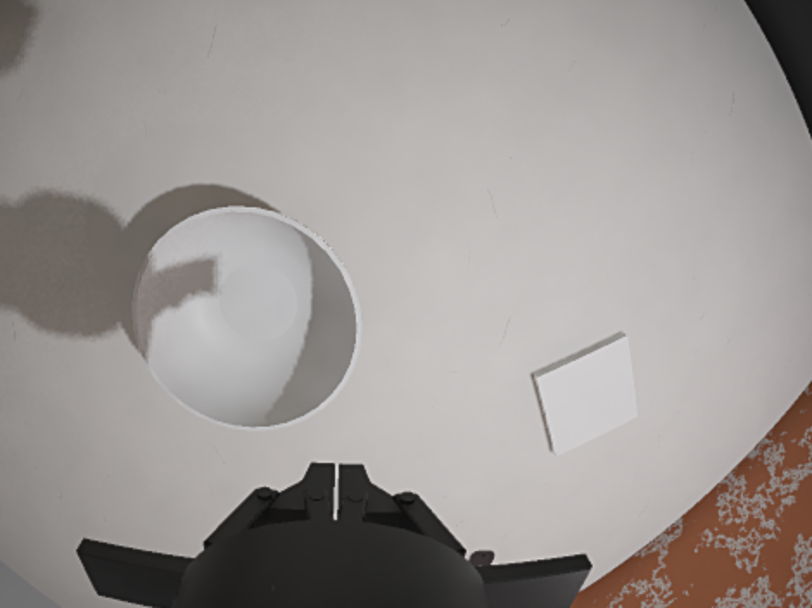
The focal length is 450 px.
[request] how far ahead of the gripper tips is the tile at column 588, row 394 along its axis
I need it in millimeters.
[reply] roughly 165 mm
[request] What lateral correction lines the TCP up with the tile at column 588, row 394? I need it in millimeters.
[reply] right by 197 mm
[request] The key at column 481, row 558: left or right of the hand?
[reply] right
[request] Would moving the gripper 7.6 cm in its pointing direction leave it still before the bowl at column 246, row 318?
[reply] yes
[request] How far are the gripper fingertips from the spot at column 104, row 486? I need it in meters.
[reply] roughly 0.341 m
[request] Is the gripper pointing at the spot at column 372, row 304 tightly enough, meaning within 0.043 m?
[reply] yes
